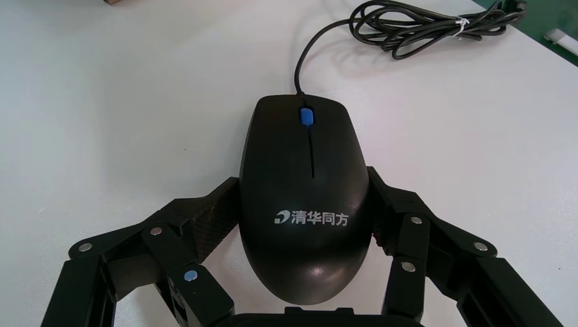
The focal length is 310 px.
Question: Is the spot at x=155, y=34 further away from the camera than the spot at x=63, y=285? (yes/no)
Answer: Yes.

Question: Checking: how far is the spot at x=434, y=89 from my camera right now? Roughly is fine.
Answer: The depth is 24 cm.

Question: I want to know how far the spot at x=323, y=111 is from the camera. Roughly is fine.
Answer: The depth is 16 cm.

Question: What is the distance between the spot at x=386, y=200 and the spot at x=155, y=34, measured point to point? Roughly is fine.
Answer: It comes to 20 cm.

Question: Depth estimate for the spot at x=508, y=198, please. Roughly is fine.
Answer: Approximately 21 cm.

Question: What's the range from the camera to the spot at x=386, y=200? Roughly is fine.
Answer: The depth is 13 cm.

